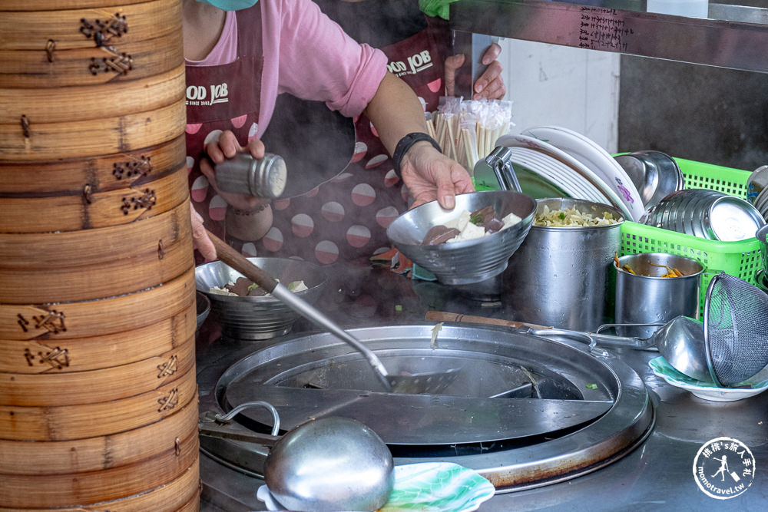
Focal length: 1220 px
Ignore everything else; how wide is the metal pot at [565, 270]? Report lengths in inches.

Just about 5.6in.

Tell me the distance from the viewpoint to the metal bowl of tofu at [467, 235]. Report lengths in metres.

I'd estimate 1.583m.

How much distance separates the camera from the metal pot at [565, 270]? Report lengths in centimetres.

It's roughly 165.8cm from the lens.

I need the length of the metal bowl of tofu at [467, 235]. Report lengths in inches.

About 7.0in.

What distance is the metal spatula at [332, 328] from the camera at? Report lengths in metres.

Around 1.424m.

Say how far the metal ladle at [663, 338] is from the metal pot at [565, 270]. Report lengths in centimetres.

I'd say 18.9cm.

